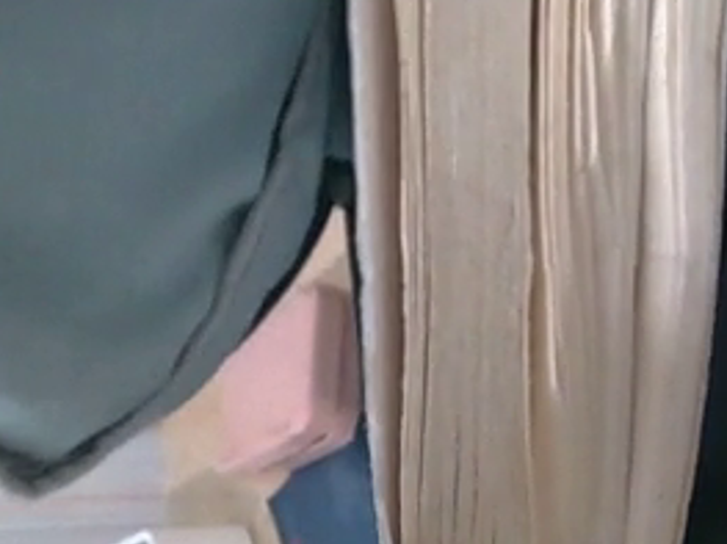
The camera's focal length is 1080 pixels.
Prompt: I'm checking: the point @ (x=526, y=288) further than 80 millimetres from the camera? (yes/no)
Response: no

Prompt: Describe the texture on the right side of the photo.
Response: It has many thin, uneven lines running roughly up and down, formed by the edges of stacked pages.

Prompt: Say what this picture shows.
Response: A close-up of the beige page edges of what looks like a thick book, beside a grey-green item on the left, with a pink box-like object and a dark blue item partly visible behind.

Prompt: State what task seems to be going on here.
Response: The task isn't clear from this view, though the camera is very close to a thick book, which may be being handled.

